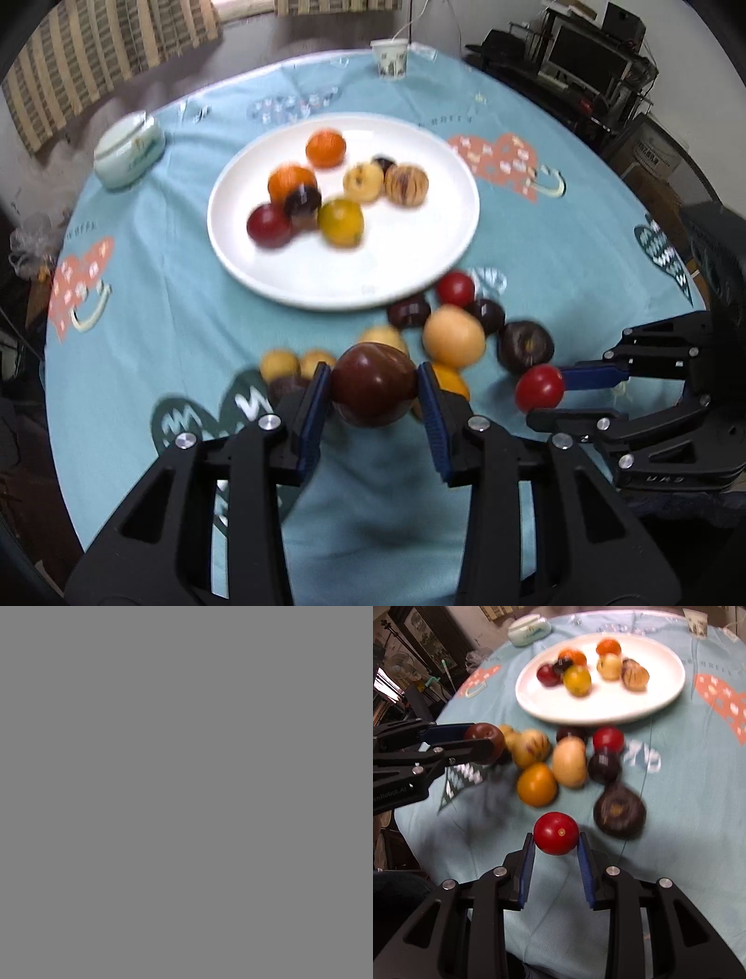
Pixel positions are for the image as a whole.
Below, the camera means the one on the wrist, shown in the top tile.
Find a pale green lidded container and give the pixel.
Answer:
[129, 152]

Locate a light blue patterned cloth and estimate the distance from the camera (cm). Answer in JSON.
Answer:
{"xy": [583, 290], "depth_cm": 23.7}

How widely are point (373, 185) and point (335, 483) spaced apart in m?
0.238

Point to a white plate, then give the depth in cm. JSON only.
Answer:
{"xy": [420, 261], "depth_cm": 23.3}

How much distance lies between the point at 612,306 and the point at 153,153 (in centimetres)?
63.9

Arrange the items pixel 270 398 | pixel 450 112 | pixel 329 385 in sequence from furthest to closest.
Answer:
pixel 450 112
pixel 270 398
pixel 329 385

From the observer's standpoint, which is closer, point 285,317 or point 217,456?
point 217,456

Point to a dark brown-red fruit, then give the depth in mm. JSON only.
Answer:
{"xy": [373, 385], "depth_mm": 109}

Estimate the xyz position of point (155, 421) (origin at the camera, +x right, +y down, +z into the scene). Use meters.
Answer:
(-0.176, 0.102, 0.164)

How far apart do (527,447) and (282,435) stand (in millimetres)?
74

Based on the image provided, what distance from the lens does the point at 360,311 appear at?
0.717ft

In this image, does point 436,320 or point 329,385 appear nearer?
point 329,385

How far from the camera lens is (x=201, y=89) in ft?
2.339

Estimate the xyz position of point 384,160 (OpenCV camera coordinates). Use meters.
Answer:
(0.011, -0.132, 0.258)

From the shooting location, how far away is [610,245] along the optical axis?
26.5 cm

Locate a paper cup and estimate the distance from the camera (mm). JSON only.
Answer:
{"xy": [392, 57], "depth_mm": 389}

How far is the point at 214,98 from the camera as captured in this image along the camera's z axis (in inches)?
16.05

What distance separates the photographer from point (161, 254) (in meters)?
0.234

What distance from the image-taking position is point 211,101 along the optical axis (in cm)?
40.4

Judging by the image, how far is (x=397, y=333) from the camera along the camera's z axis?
18.0cm

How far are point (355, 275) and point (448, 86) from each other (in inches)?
17.81

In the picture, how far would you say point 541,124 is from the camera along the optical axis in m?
0.376
